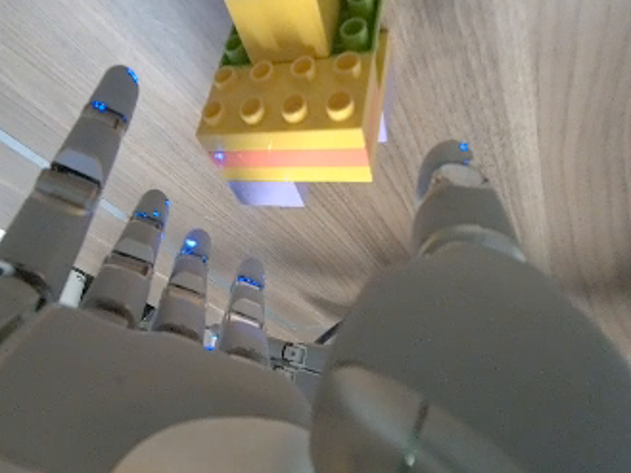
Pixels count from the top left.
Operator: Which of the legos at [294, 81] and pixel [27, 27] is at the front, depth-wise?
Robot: legos at [294, 81]
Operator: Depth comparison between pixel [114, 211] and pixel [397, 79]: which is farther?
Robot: pixel [114, 211]
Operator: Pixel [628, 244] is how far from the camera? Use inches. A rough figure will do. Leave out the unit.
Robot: 12
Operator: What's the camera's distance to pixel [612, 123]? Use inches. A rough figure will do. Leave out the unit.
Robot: 8
